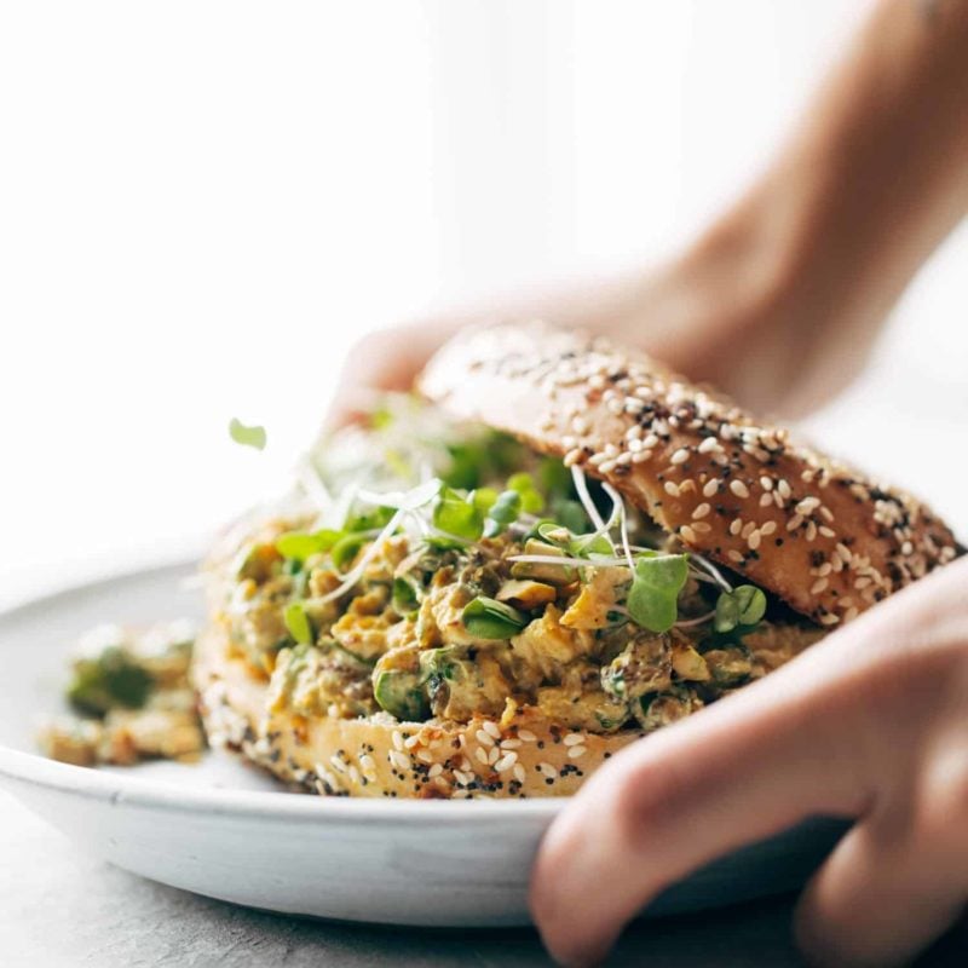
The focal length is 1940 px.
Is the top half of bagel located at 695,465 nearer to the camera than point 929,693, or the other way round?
Point 929,693 sits closer.
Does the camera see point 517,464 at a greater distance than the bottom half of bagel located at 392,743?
yes
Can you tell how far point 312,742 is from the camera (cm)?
Maybe 30.4 cm.
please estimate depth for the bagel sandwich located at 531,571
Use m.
Roughly 0.293 m.
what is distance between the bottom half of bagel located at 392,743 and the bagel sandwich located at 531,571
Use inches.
Roughly 1.3 in.
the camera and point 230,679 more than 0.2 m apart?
yes
